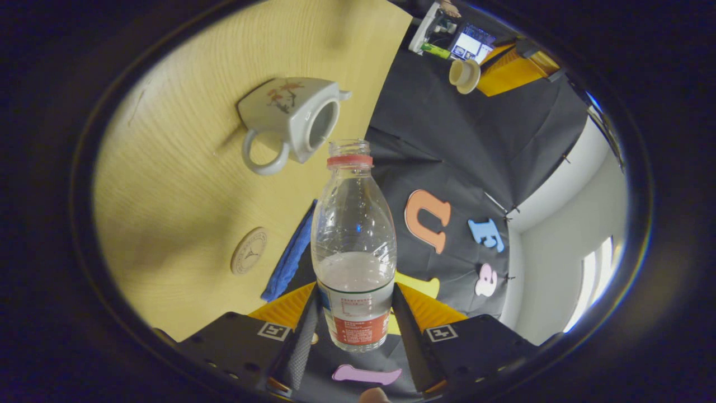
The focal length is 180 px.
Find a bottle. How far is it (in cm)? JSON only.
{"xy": [354, 255], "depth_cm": 9.8}
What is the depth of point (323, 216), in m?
0.104
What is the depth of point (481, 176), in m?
1.012
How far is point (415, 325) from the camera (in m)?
0.072
